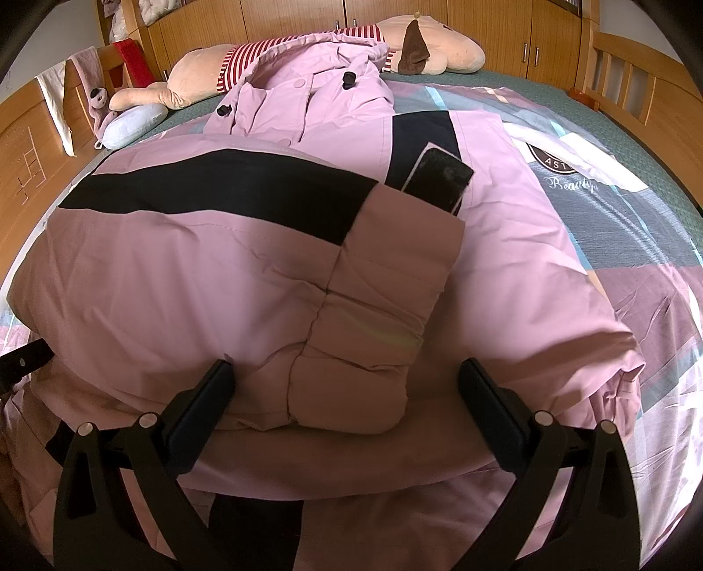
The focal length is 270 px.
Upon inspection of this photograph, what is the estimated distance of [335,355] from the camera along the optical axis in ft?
0.330

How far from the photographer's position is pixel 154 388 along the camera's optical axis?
0.097 m

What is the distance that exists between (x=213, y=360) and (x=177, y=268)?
45 millimetres

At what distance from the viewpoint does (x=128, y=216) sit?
0.379 ft

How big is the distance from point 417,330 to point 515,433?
0.056 meters

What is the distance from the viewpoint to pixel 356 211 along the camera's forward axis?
0.108 m

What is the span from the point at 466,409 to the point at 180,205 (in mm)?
164

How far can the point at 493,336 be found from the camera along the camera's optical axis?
108 mm

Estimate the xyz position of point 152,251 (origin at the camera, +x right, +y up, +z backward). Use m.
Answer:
(-0.096, 0.018, -0.107)

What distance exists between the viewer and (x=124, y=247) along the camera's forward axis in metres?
0.109

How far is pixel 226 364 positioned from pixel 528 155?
33.0 centimetres

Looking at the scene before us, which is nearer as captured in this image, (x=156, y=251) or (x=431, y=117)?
(x=156, y=251)

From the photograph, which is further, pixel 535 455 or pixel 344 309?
pixel 344 309

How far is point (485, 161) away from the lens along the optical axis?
0.148 metres

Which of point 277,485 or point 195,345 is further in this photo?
point 195,345

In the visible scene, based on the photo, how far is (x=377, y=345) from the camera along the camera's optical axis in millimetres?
101

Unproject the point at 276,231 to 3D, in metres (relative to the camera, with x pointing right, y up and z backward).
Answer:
(-0.030, 0.023, -0.107)
